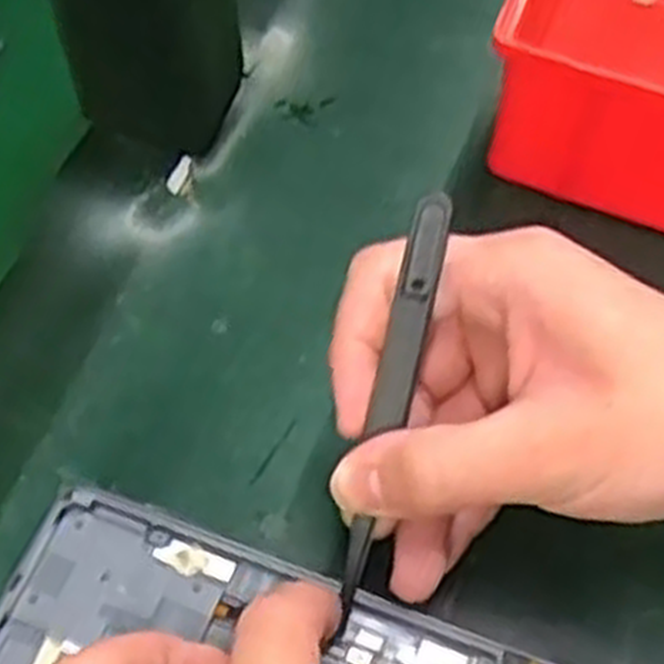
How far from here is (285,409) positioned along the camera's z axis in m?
0.347

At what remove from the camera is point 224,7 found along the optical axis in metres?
0.374

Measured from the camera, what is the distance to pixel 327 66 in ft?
1.385

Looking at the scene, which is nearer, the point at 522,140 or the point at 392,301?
the point at 392,301

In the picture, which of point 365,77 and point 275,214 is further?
point 365,77

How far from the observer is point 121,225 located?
379mm

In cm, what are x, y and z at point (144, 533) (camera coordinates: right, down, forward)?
(-4.9, 5.3, 29.4)

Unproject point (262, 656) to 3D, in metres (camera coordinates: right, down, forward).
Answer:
(-0.014, 0.066, 0.226)

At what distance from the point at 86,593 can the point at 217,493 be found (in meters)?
0.059

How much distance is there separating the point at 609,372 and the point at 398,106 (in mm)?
188

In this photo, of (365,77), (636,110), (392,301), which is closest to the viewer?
(392,301)

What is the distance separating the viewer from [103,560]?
29.0cm

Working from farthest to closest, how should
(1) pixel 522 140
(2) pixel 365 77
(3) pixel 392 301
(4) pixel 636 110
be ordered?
(2) pixel 365 77
(1) pixel 522 140
(4) pixel 636 110
(3) pixel 392 301

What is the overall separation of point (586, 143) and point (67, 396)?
7.22 inches

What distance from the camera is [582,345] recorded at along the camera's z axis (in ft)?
0.857

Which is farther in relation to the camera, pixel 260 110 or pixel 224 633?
pixel 260 110

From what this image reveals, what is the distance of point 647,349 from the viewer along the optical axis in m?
0.261

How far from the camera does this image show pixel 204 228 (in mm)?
380

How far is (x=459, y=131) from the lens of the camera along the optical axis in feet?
1.364

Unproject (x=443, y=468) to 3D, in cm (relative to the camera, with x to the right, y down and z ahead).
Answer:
(2.6, 3.2, 25.7)

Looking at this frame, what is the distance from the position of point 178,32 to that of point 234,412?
120 mm

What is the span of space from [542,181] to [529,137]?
2.2cm

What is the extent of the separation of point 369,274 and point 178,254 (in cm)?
11.2
